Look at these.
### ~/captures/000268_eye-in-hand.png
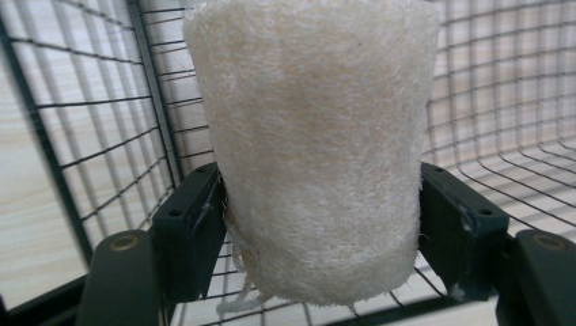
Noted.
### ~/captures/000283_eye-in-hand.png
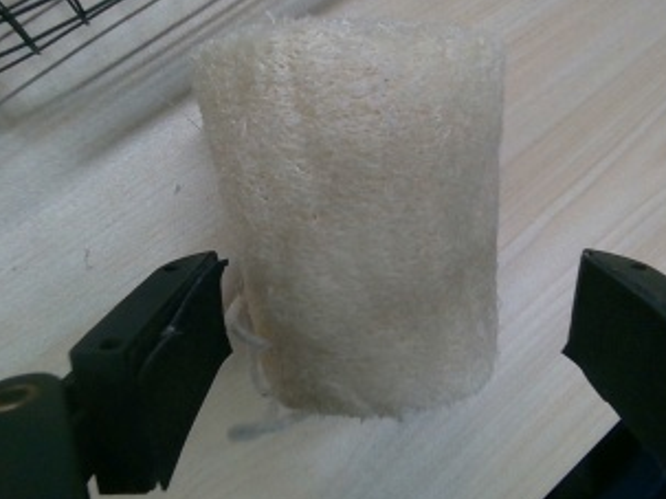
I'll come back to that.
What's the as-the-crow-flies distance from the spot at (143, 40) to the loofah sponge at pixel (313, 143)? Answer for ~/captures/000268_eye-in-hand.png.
They're about 0.114 m apart.
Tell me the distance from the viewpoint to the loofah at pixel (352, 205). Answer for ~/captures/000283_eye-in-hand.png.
That's 0.082 m.
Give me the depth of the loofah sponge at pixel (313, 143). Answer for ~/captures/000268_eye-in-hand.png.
Approximately 0.052 m.
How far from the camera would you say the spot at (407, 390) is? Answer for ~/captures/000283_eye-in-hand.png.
0.090 m.
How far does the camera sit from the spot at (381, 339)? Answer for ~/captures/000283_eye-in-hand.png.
I'd say 0.087 m.
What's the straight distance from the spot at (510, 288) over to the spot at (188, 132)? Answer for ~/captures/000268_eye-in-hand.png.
Straight line: 0.132 m.
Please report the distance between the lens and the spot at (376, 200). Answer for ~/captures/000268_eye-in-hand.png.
0.057 m, roughly.
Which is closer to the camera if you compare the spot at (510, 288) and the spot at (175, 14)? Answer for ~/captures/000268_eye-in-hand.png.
Should be the spot at (510, 288).
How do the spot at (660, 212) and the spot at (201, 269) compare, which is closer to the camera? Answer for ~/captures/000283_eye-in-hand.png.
Going with the spot at (201, 269).
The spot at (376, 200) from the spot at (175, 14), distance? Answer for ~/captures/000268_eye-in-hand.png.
Estimated: 0.123 m.
